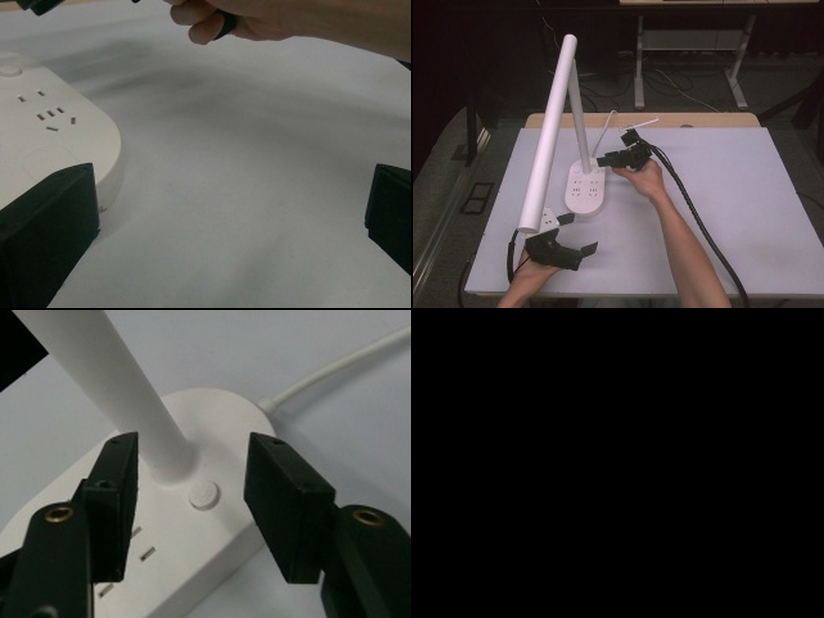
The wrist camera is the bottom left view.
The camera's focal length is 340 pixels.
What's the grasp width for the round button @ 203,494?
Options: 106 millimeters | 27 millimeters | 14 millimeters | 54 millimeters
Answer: 14 millimeters
